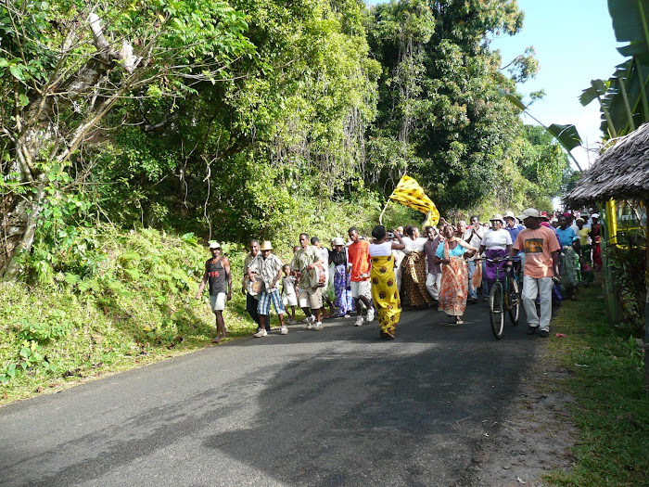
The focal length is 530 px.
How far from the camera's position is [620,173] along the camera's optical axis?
6.36 metres

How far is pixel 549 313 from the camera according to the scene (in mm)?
8414

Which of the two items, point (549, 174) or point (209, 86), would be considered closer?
point (209, 86)

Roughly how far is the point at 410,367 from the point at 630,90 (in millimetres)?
7122

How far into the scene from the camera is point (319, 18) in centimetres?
1366

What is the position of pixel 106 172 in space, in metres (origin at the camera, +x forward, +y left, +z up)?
(13.59, 5.60, 1.83)

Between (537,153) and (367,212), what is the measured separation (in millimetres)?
26552

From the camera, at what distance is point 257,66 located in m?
13.0

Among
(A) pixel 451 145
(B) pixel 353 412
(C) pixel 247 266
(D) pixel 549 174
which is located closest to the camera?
(B) pixel 353 412

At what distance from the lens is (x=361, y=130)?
805 inches

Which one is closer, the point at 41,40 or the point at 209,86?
the point at 41,40

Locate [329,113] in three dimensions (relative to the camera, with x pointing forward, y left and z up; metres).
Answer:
(16.95, -0.16, 4.16)

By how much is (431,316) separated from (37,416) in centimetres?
782

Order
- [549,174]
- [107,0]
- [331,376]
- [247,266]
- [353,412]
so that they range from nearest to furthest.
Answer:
[353,412], [331,376], [107,0], [247,266], [549,174]

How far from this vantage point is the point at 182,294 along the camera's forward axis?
39.1ft

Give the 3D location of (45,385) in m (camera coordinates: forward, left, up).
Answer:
(7.43, 3.91, -1.99)

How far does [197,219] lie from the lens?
1577cm

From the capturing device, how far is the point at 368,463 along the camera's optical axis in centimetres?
407

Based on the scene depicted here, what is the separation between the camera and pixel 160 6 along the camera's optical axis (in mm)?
9188

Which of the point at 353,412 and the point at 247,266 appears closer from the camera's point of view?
the point at 353,412

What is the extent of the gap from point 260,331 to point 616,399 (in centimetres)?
671

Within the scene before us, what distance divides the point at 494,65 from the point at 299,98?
17.1 m

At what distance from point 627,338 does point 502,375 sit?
299cm
